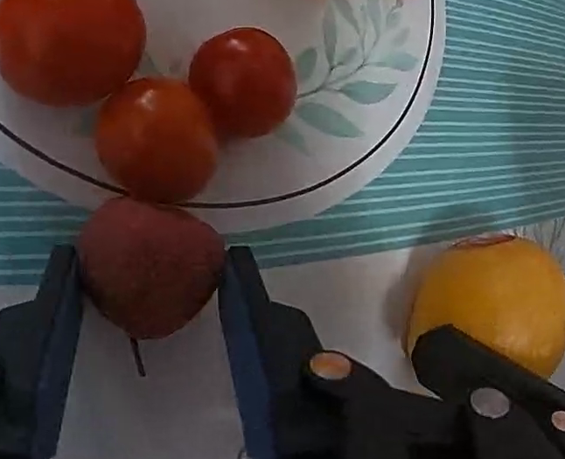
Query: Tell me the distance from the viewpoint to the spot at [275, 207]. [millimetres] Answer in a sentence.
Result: The spot at [275, 207] has a depth from the camera of 151 mm.
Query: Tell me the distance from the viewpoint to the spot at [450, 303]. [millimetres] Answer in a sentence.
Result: The spot at [450, 303] has a depth from the camera of 147 mm.
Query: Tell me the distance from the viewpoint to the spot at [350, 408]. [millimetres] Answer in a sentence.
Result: The spot at [350, 408] has a depth from the camera of 77 mm.
